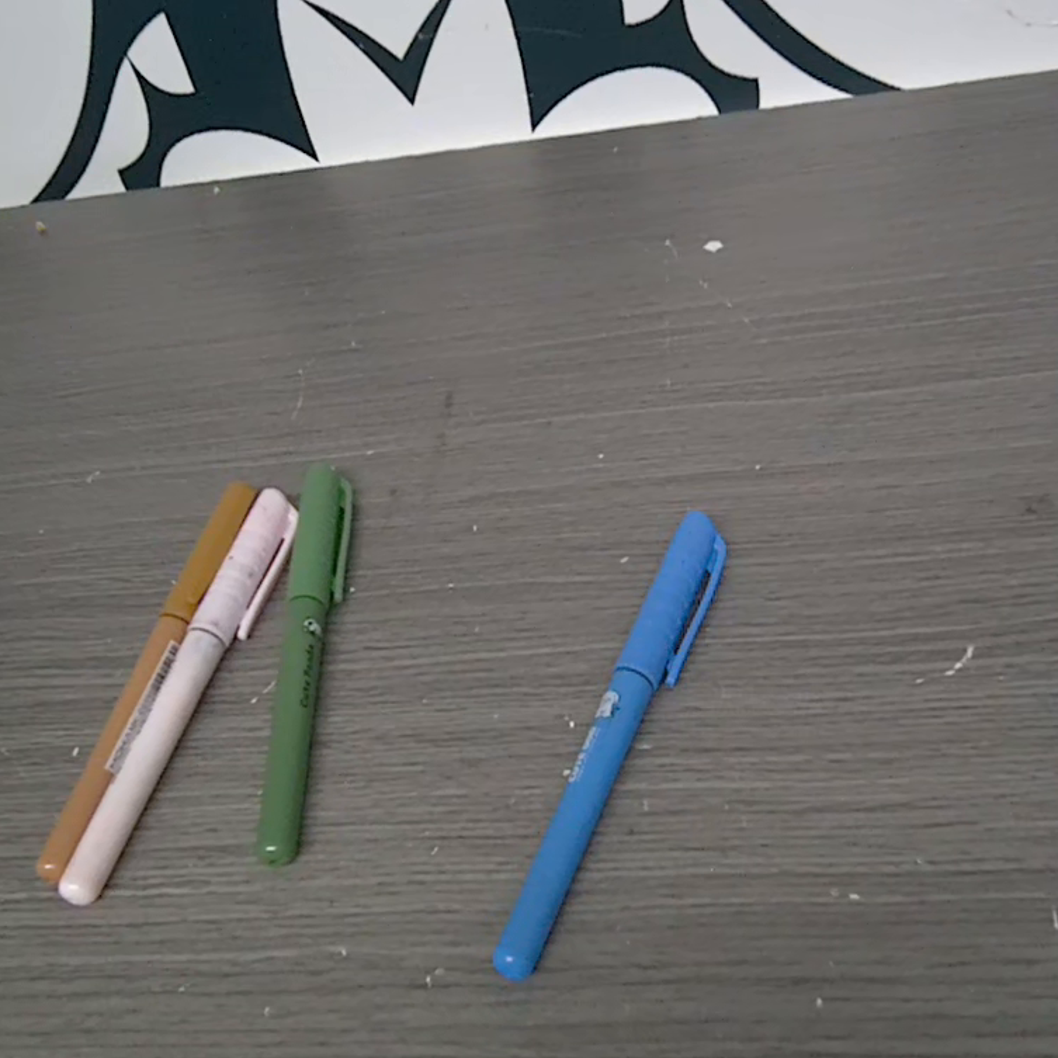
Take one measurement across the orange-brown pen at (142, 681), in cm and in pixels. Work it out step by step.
Actual span ≈ 13.6 cm
Edge pixels: (41, 879), (245, 483)
Apparent span = √((245 - 41)² + (879 - 483)²) = 445 px
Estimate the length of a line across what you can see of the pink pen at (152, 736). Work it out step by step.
Actual span ≈ 13.5 cm
Edge pixels: (62, 897), (287, 500)
Apparent span = √((287 - 62)² + (897 - 500)²) = 456 px
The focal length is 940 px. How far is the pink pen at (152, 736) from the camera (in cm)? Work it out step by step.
Depth = focal length × actual span / apparent span = 940 × 13.5 / 456 = 27.8 cm
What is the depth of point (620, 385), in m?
0.351
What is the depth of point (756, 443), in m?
0.322
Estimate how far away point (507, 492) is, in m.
0.327
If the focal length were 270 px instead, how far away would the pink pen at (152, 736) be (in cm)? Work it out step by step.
Depth = focal length × actual span / apparent span = 270 × 13.5 / 456 = 8.0 cm
